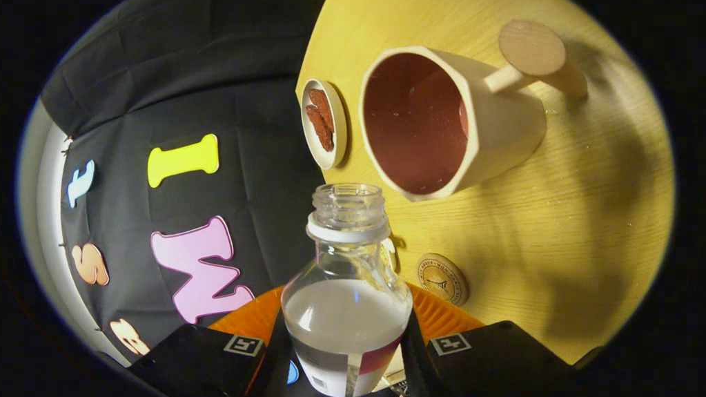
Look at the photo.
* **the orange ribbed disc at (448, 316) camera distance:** 0.093 meters
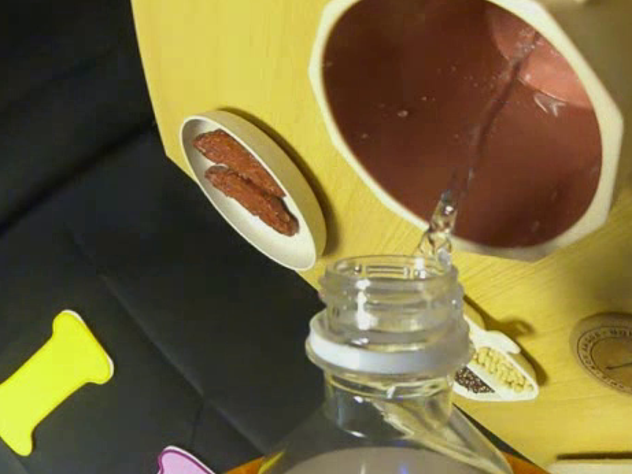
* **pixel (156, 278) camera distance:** 0.791 meters
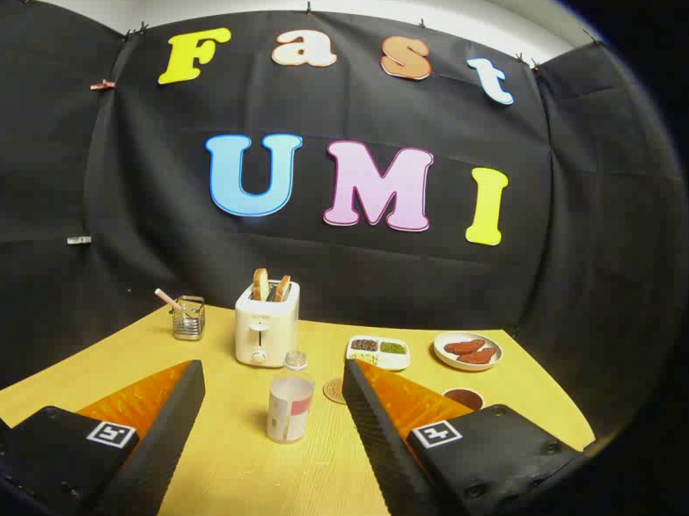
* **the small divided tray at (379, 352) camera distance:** 0.738 meters
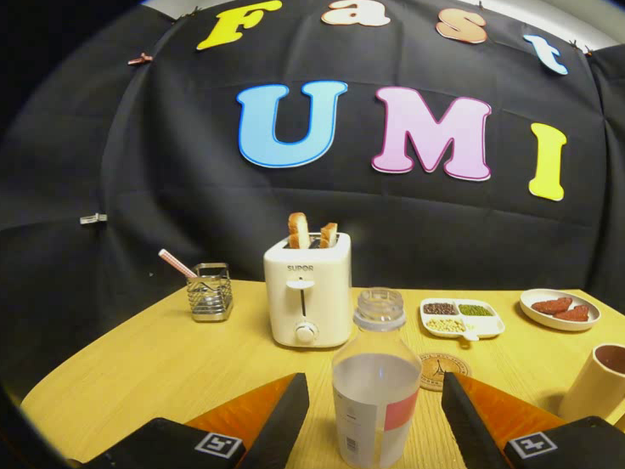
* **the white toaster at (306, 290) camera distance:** 0.414 meters
